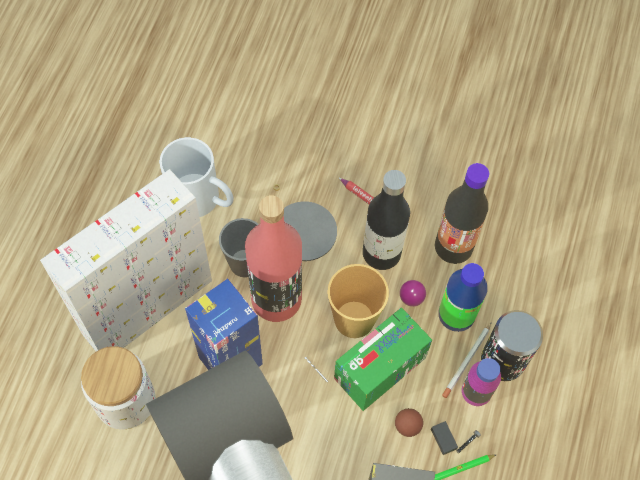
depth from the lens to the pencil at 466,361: About 1.46 meters
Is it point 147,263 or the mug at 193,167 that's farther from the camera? The mug at 193,167
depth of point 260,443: About 0.99 meters
